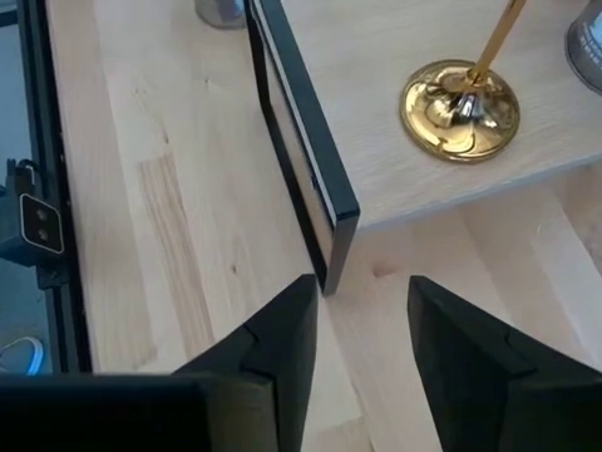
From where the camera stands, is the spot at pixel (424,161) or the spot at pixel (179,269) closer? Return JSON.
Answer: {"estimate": "spot at pixel (424,161)"}
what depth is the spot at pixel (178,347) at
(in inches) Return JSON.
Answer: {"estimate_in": 13.0}
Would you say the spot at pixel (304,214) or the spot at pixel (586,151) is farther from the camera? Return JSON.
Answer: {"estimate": "spot at pixel (304,214)"}
